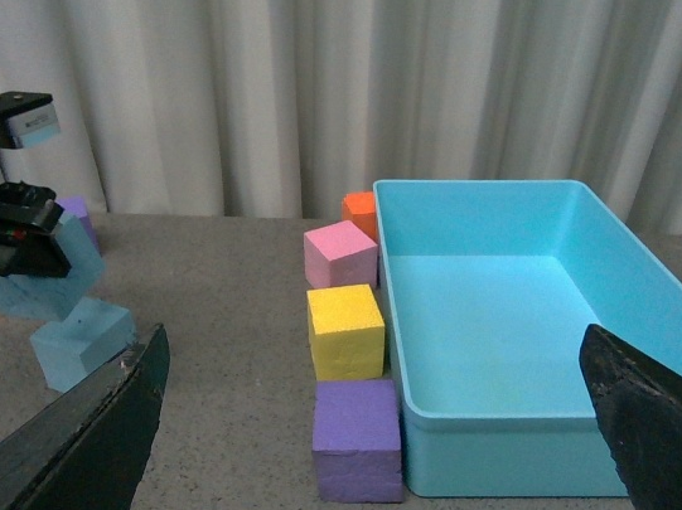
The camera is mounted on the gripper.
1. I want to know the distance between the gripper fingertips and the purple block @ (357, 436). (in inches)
10.4 in
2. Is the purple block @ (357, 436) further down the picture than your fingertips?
yes
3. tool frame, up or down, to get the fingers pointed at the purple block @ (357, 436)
down
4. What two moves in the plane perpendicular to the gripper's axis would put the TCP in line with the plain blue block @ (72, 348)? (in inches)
8.3 in to the left and 8.6 in down
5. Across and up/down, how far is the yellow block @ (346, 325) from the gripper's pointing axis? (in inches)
0.4 in to the right and 8.6 in down
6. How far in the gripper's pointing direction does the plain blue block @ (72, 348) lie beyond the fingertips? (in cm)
22.2 cm
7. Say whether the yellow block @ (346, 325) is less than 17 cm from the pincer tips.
no
